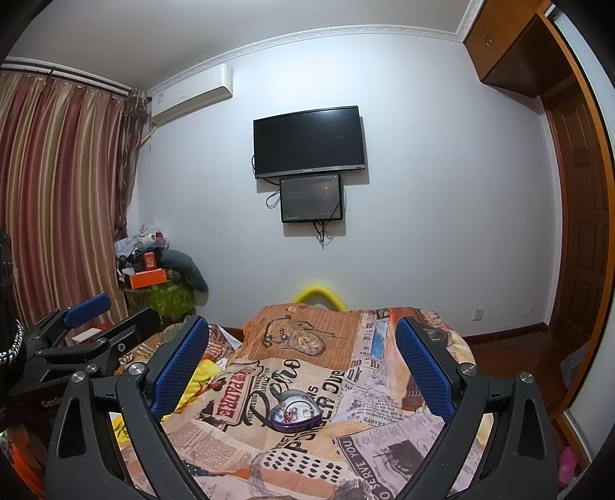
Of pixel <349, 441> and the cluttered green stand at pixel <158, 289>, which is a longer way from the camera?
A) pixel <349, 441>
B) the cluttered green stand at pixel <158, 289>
B) the cluttered green stand at pixel <158, 289>
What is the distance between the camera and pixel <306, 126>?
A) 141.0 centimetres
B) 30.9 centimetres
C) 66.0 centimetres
A) 141.0 centimetres
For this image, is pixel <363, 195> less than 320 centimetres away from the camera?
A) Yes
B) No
A) Yes
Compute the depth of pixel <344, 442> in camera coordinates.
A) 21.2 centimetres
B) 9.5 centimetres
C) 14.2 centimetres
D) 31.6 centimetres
D) 31.6 centimetres
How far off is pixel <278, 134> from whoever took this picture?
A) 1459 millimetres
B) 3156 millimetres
A) 1459 millimetres
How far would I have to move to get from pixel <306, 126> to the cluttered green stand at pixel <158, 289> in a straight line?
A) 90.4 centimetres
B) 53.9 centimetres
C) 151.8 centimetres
C) 151.8 centimetres
